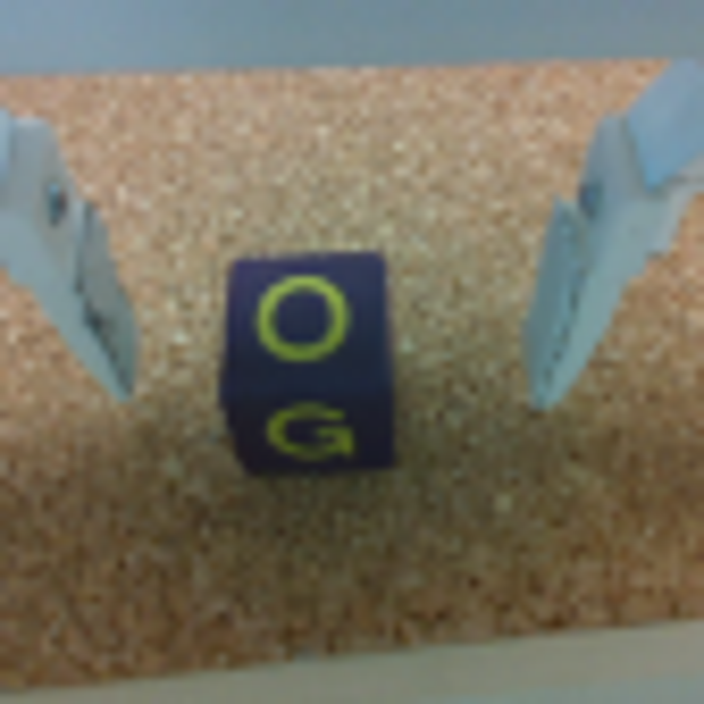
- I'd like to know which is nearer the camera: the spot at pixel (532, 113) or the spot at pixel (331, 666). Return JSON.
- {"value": "spot at pixel (331, 666)"}
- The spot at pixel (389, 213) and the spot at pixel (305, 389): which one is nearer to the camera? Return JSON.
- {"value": "spot at pixel (305, 389)"}
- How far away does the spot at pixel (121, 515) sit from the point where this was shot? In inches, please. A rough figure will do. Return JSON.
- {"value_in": 8}
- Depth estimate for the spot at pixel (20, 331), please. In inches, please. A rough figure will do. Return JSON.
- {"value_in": 9}
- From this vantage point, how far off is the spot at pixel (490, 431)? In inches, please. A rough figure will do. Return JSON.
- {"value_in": 8}
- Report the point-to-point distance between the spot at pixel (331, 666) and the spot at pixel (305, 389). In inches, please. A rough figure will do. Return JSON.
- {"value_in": 2}
